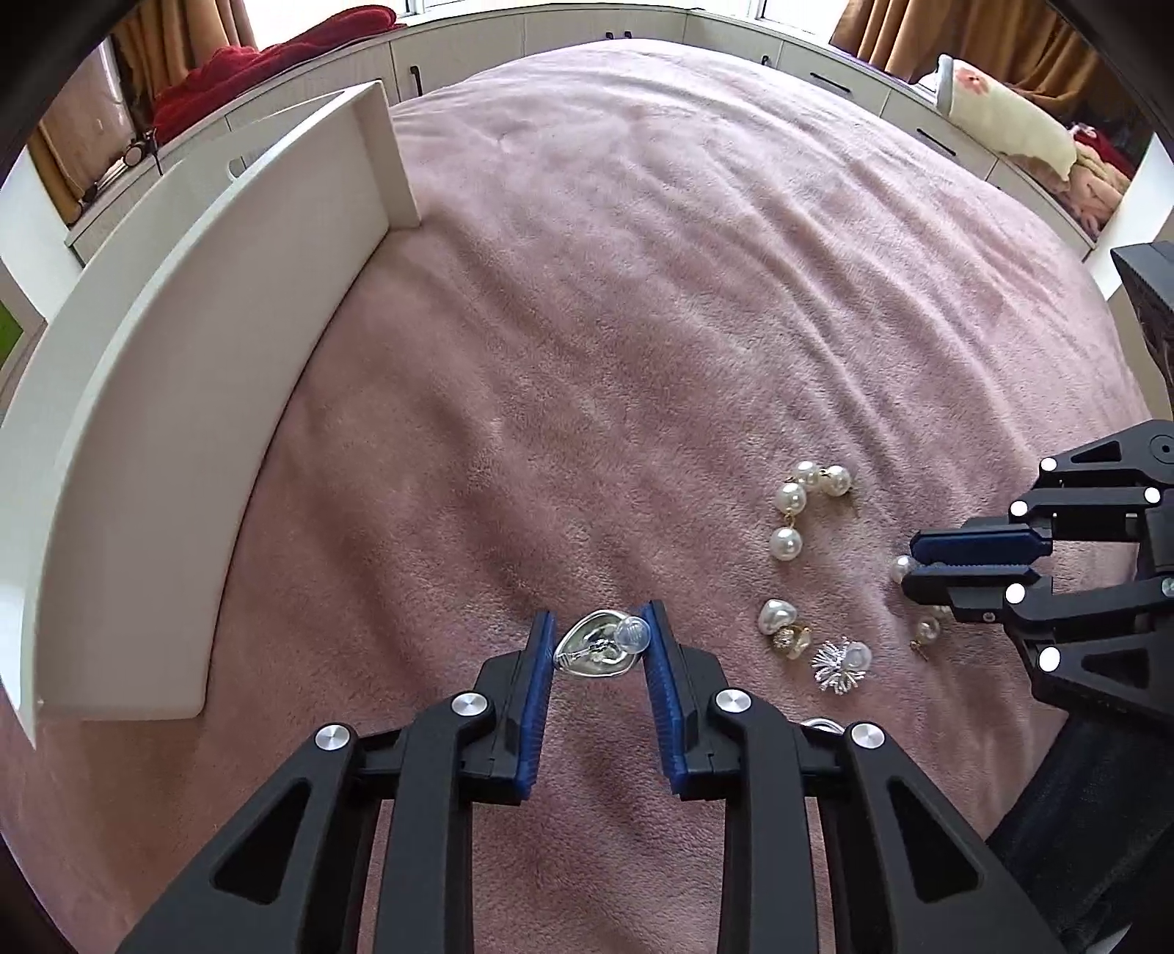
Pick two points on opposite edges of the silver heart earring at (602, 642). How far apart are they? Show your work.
Physical span ≈ 1.9 cm
Edges: (600, 677), (605, 610)
Apparent span = √((605 − 600)² + (677 − 610)²) = 67 px
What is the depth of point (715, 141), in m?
0.249
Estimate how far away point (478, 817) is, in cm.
11.6
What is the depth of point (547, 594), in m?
0.145
